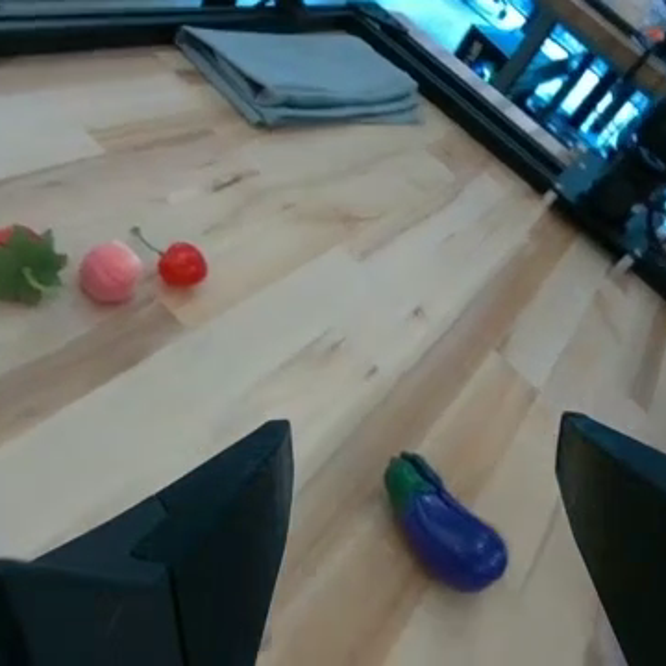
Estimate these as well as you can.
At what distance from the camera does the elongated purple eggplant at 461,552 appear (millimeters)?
The depth is 277 millimeters.
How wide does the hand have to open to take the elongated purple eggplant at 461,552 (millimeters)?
31 millimeters wide.
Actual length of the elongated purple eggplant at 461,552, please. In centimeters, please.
That's around 7.1 centimeters.
